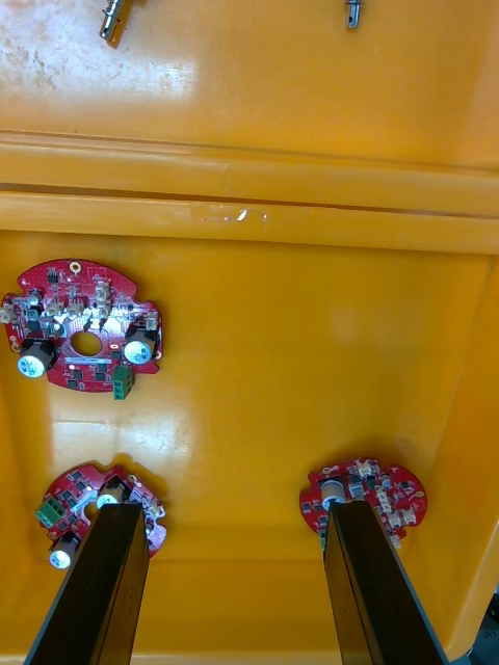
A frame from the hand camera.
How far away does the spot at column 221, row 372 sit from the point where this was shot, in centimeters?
approx. 26.3 cm
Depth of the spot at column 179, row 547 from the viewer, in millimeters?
approx. 321 mm
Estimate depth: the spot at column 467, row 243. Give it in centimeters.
approx. 17.3 cm
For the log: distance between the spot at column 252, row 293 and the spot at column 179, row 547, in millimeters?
approx. 217 mm
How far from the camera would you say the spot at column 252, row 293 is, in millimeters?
approx. 244 mm
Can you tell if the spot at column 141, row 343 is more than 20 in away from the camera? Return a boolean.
false
